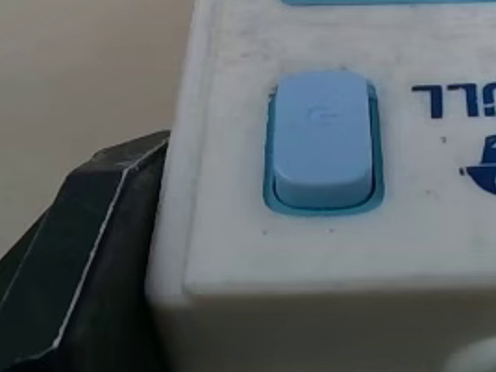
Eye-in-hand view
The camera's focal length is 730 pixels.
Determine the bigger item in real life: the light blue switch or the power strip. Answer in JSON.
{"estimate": "power strip"}
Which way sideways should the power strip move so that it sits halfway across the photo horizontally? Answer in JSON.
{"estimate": "left"}
